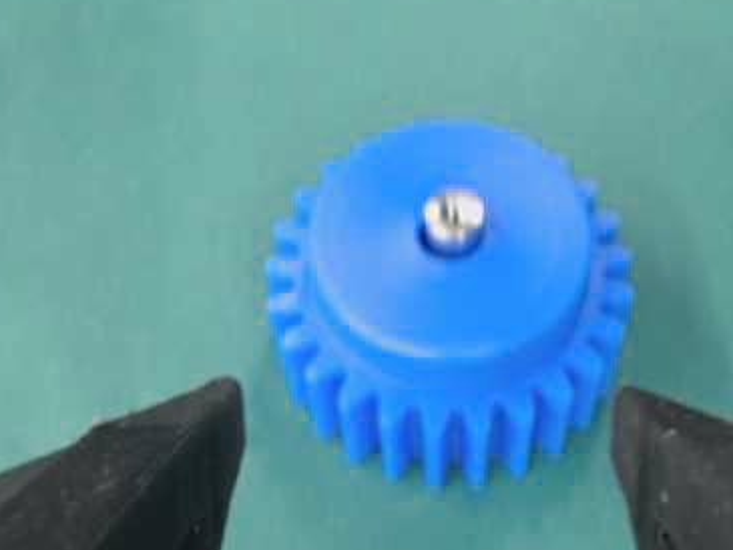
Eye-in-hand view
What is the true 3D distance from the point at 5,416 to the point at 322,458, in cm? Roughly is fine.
approx 7 cm
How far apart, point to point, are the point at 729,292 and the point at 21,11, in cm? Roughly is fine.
Close to 20 cm.
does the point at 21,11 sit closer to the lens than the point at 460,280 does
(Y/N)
N
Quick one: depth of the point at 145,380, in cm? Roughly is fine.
30 cm, roughly.
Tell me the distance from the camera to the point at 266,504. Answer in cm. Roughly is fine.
Roughly 29 cm from the viewpoint.
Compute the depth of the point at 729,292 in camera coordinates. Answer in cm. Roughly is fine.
Close to 31 cm.
